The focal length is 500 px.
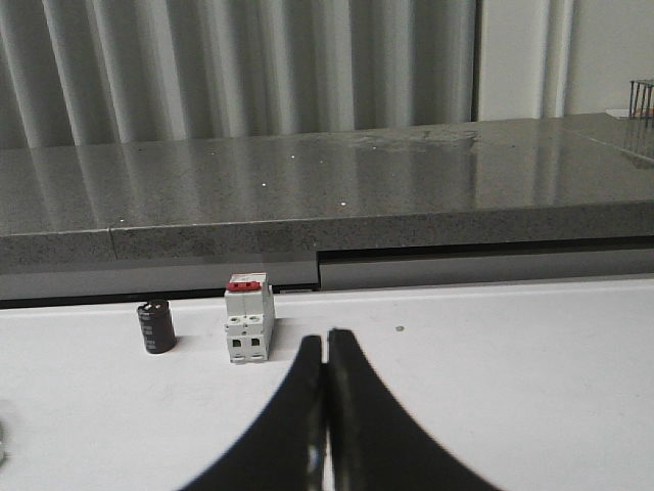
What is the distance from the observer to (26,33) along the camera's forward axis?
1.053 m

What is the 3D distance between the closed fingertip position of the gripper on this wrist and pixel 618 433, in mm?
346

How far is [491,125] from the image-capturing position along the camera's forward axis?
1.075 metres

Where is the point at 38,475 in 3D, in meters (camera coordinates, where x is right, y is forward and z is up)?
(-0.206, 0.365, -0.174)

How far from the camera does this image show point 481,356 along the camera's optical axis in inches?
18.30

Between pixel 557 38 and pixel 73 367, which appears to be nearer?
pixel 73 367

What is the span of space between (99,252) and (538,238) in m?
0.496

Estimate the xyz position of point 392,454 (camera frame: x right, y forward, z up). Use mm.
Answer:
(9, 68, -30)

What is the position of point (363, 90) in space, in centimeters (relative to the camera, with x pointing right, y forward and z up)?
(8.5, 108.5, 30.8)

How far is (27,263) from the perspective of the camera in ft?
1.906

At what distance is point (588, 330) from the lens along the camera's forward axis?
0.494 m

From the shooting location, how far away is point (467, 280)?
605 mm

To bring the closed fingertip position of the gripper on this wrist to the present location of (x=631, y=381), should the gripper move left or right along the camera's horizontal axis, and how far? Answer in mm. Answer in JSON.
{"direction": "right", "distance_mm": 251}

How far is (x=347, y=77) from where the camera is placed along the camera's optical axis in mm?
1061

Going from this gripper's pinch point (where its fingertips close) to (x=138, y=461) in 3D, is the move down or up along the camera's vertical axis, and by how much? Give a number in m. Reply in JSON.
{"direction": "down", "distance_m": 0.135}

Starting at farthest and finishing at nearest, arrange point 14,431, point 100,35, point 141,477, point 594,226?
point 100,35 → point 594,226 → point 14,431 → point 141,477

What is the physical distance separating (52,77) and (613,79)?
1225 mm

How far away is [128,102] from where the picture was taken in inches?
43.21

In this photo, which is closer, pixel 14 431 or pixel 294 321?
pixel 14 431

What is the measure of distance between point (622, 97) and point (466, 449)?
1057 mm

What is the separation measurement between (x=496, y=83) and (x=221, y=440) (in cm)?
97.9

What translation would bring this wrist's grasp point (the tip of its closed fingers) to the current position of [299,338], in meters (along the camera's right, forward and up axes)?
(-0.027, 0.397, -0.075)

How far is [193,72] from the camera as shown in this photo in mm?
1083

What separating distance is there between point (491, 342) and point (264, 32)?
2.714 feet

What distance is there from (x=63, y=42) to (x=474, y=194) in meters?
0.913

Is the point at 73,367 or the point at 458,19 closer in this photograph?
the point at 73,367

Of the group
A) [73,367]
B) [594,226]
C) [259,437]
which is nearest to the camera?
[259,437]
